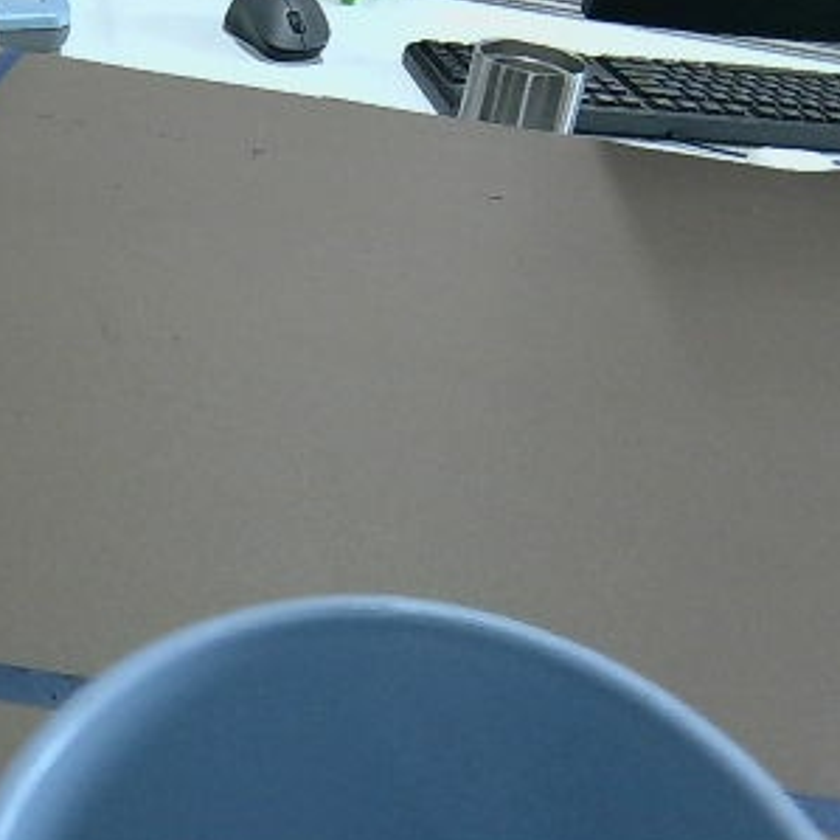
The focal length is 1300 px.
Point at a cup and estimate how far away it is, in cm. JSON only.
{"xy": [526, 85], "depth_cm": 62.9}
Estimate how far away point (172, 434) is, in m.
0.362
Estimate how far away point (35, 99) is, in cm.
56.2
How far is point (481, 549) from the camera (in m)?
0.335
